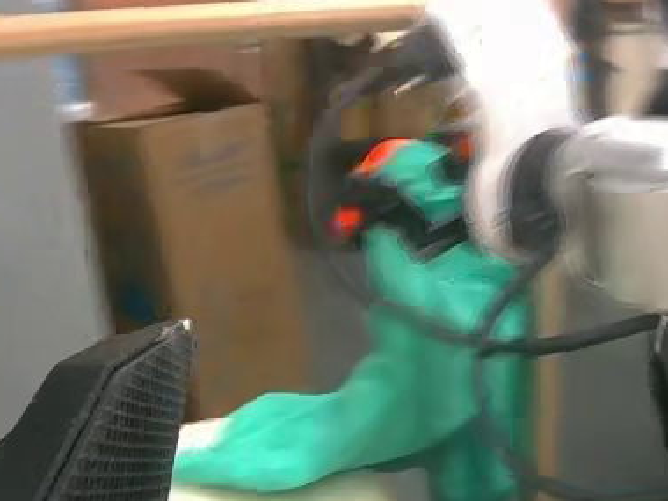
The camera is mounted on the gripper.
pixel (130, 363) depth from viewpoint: 8.1 cm
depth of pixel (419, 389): 39.7 cm
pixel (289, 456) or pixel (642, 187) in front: Pixel (642, 187)
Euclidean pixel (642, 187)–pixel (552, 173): 4.6 cm
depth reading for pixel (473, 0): 27.6 cm
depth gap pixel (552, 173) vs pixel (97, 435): 18.0 cm
